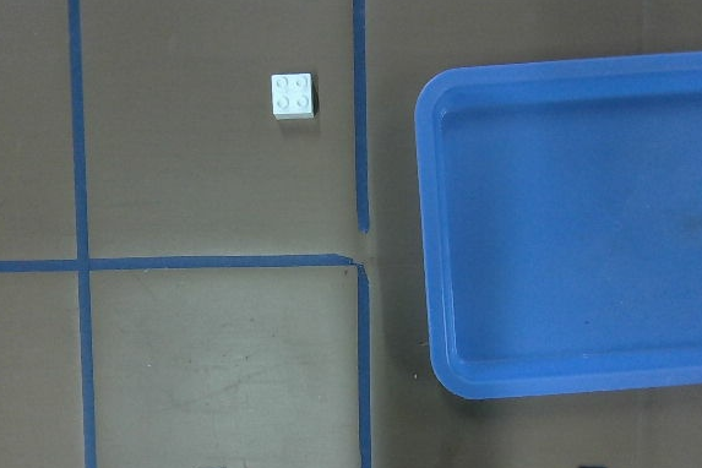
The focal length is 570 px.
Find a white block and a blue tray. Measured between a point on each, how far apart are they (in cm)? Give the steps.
White block: pixel (290, 90), depth ~ 46.3 cm
Blue tray: pixel (585, 183), depth ~ 48.4 cm
Difference across the image ~ 25.8 cm
Depth difference = 48.4 - 46.3 = 2.1 cm
Distance = sqrt(difference across the image**2 + depth difference**2) = sqrt(25.8**2 + 2.1**2) = 25.9 cm
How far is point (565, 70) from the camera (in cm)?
44.8
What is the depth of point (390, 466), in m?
0.496
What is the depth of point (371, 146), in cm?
48.5
